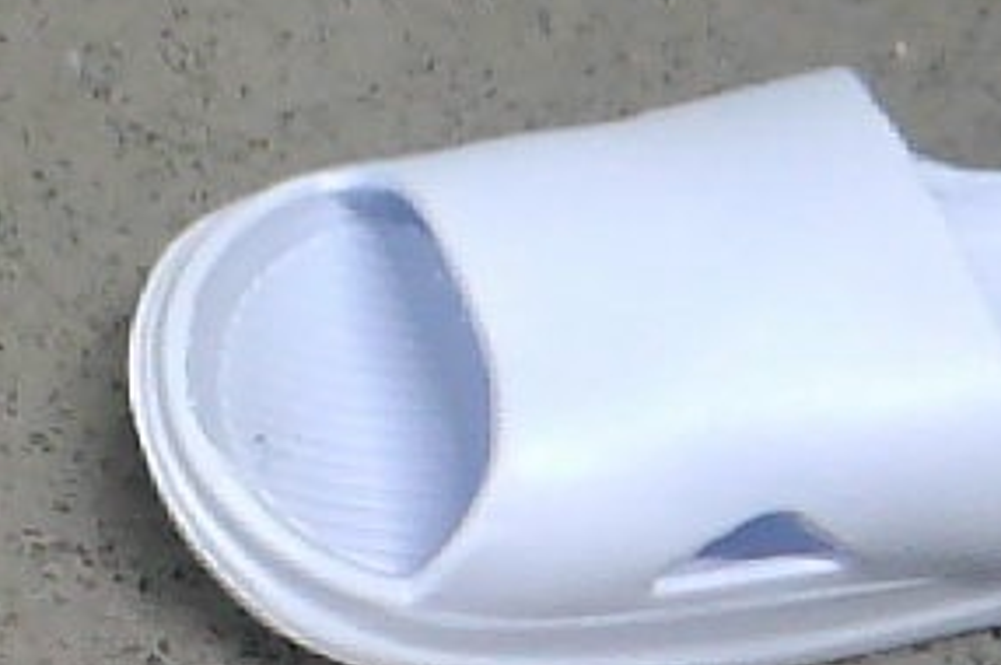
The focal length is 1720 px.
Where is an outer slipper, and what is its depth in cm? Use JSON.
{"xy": [719, 386], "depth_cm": 24.7}
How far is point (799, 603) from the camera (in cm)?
26.4
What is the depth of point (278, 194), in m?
0.28
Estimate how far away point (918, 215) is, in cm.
26.1
